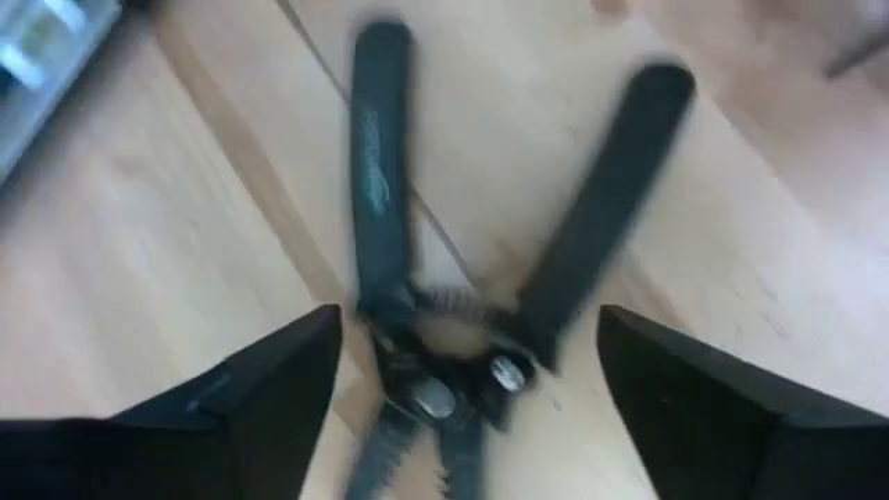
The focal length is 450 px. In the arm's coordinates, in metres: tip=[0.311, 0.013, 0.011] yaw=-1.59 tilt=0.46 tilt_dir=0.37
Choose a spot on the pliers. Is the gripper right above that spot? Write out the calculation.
Pliers: pixel (459, 300)
Going straight down, the gripper lands at: (494, 314)
Gap right in the picture ≈ -0.011 m
Gap up in the picture ≈ 0.004 m
Picture right, in the arm's axes = (cos(yaw), sin(yaw)) = (cos(-1.59), sin(-1.59)) = (-0.019, -1.000)
Picture up, in the arm's axes = (-sin(yaw), cos(yaw)) = (1.000, -0.019)
Move = gap right * picture right + gap up * picture up = -0.011 * (-0.019, -1.000) + 0.004 * (1.000, -0.019) = (0.004, 0.011) m
Goal = tip + move = (0.311, 0.013) + (0.004, 0.011) = (0.315, 0.024) m
Distance to move = sqrt(0.004^2 + 0.011^2) = 0.012 m
Lined up (within 0.02 m)? 0.012 < 0.02, so yes
